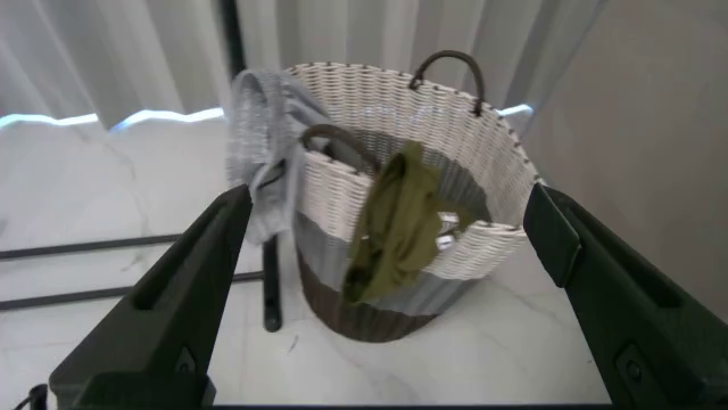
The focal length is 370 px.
Along the viewing direction, how far away is pixel <32, 263>? I need it in inches. Tell me briefly. -> Close to 33.2 in.
Camera distance of pixel <564, 350>? I need it in inches. Tell me briefly. -> 31.7 in.
What's the camera's distance to pixel <466, 384>? I need it in inches. Tell me briefly. -> That's 29.1 in.
What's the distance between pixel <230, 371> and pixel <32, 263>? I need it in inches. Tell me briefly. -> Just about 21.9 in.
Estimate depth: pixel <230, 371>. I need it in inches. Tell me briefly. -> 28.3 in, roughly.
What's nearer the camera in this picture, pixel <390, 97> or pixel <633, 152>? Tell me briefly. -> Pixel <390, 97> is closest.
please estimate depth for pixel <142, 109>
I need it in inches. Tell me briefly. -> Pixel <142, 109> sits about 50.0 in away.
